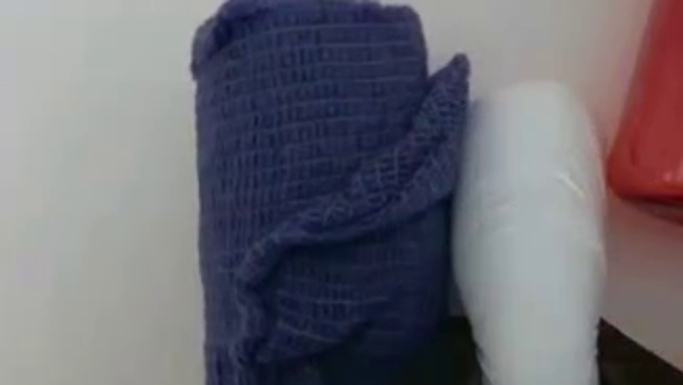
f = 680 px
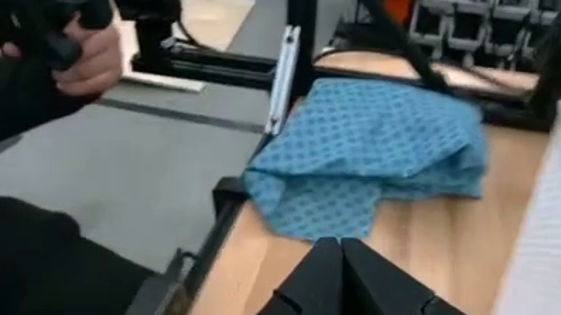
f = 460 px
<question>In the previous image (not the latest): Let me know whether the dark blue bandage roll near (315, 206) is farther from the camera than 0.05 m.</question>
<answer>yep</answer>
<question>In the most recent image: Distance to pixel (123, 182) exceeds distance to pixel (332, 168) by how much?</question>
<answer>around 1.243 m</answer>
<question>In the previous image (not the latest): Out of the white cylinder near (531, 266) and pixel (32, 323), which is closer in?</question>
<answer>the white cylinder near (531, 266)</answer>
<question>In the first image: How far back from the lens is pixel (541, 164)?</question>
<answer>around 0.095 m</answer>
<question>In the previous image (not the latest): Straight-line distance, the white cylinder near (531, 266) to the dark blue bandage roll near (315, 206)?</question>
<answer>around 0.031 m</answer>
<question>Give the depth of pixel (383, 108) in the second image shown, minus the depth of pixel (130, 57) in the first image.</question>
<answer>0.407 m</answer>
